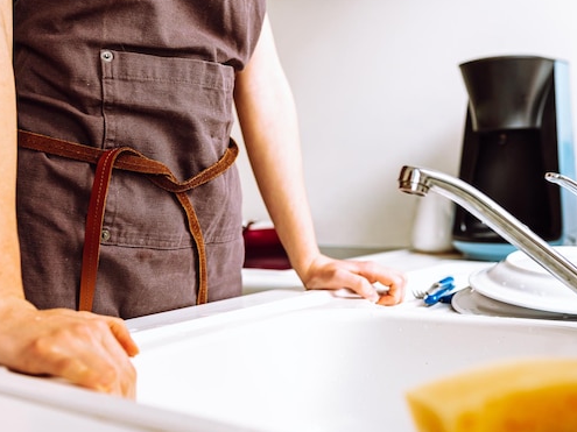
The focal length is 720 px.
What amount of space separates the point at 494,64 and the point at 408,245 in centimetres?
49

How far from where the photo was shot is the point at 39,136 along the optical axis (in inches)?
29.6

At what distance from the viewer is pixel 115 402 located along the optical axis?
0.39 m

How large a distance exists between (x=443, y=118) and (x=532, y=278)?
2.54ft

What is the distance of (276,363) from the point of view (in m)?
0.70

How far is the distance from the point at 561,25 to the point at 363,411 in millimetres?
1004

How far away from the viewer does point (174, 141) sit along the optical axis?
2.70ft

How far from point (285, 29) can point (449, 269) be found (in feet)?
2.70

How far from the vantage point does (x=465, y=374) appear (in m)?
0.27

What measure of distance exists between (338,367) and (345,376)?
12 mm

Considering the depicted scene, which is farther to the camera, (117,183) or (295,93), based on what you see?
(295,93)

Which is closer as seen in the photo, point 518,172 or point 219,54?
point 219,54

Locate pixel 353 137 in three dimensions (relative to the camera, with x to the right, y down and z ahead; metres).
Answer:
(0.15, -0.18, 1.63)

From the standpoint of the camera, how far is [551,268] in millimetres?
631

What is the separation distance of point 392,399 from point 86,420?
369mm

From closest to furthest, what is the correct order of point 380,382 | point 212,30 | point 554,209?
point 380,382, point 212,30, point 554,209

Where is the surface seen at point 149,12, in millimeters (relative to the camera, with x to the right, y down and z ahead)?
(-152, -223, 794)

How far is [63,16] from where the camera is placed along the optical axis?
762 millimetres

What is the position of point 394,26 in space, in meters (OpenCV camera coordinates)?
(0.23, -0.41, 1.56)

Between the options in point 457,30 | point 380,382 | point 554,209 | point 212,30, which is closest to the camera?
point 380,382

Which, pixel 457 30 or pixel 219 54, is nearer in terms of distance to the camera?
pixel 219 54

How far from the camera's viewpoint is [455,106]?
150cm

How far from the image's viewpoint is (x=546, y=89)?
1.26 meters
